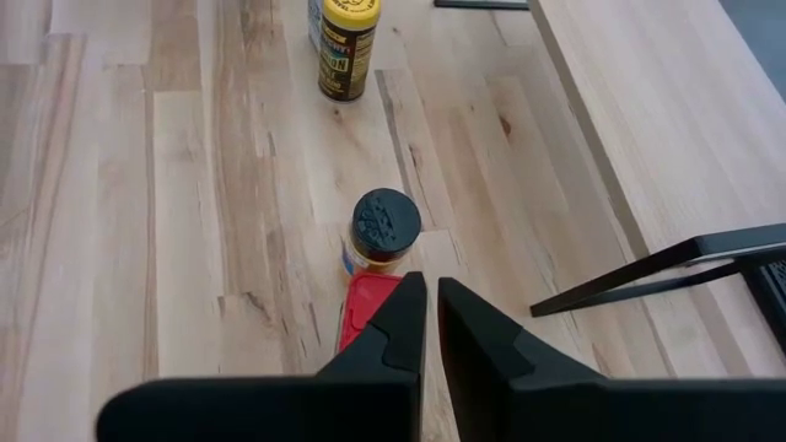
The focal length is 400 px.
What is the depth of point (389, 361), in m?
0.061
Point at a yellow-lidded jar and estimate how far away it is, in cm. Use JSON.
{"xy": [348, 54], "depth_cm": 35.7}
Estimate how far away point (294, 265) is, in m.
0.345
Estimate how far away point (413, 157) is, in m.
0.411
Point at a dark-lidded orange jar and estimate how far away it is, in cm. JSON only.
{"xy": [383, 232], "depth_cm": 25.2}
